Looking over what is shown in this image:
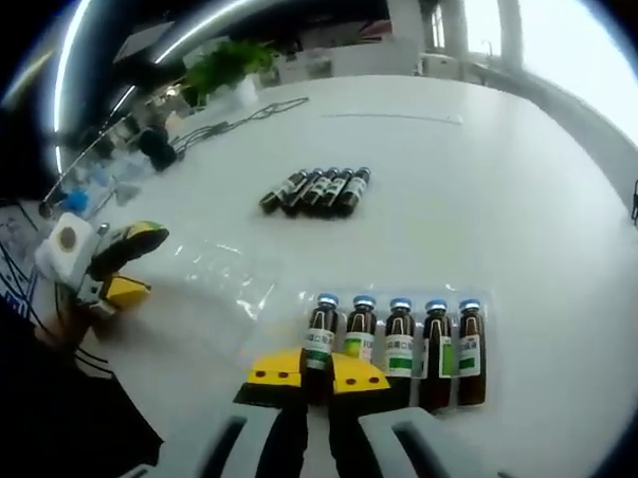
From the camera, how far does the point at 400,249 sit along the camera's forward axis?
17.9 cm

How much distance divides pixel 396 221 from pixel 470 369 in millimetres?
144

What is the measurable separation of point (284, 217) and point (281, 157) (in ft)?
0.499

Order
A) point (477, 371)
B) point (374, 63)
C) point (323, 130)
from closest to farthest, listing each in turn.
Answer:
point (477, 371)
point (323, 130)
point (374, 63)

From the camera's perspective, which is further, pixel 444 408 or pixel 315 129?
pixel 315 129

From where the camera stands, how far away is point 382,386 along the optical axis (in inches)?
2.81

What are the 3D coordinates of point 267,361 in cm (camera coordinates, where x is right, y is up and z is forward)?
(-2.4, -5.5, 8.8)

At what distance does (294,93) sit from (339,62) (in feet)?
1.744

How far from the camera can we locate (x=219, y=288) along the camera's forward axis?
192 mm

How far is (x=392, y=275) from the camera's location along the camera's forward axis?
0.165 metres

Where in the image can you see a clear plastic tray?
(485, 300)

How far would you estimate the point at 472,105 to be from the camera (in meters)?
0.409

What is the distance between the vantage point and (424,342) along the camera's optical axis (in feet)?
0.392

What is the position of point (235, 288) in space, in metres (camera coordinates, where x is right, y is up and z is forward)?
(-0.076, -0.044, 0.189)

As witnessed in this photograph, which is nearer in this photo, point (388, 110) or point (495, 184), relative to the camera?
point (495, 184)

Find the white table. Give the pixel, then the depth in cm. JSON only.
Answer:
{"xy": [482, 175], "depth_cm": 22.1}

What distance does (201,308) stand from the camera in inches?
7.10

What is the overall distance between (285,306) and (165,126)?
1640mm

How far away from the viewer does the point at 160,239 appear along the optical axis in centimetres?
17.4
